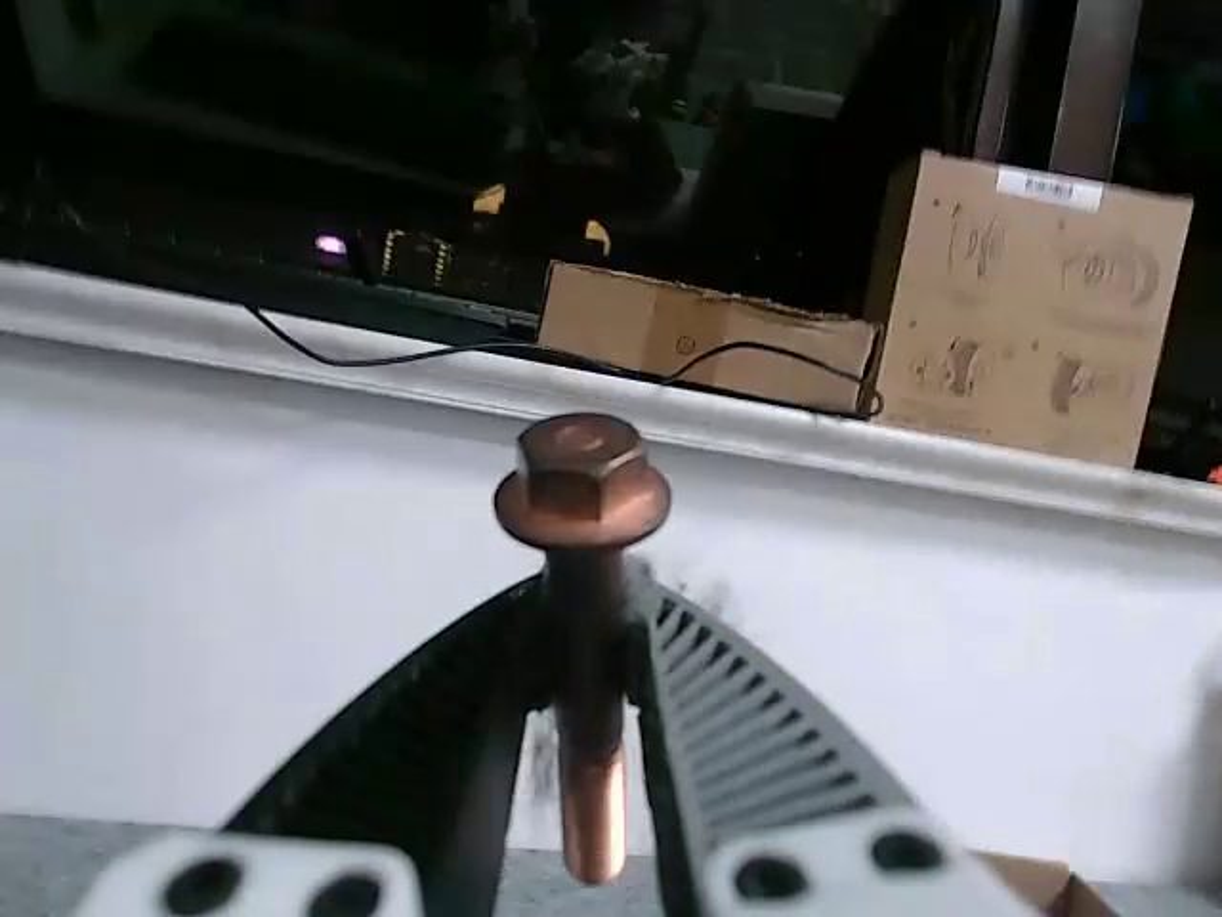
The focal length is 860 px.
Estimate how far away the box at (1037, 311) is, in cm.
55.3
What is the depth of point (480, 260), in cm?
64.8
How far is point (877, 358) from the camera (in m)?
0.529
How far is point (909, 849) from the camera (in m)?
0.076
